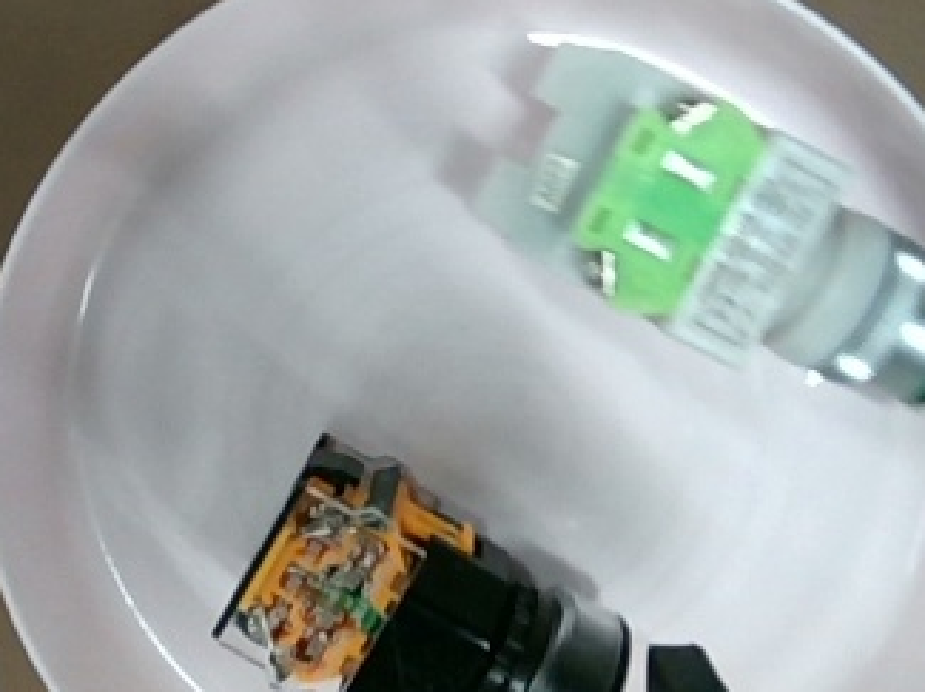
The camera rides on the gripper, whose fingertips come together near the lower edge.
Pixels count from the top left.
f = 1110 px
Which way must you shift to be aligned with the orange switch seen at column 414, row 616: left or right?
Right.
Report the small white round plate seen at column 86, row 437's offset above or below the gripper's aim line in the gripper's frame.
Up by 2.2 cm.
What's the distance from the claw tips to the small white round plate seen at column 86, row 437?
7.0 cm.
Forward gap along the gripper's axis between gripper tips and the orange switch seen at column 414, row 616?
2.1 cm.
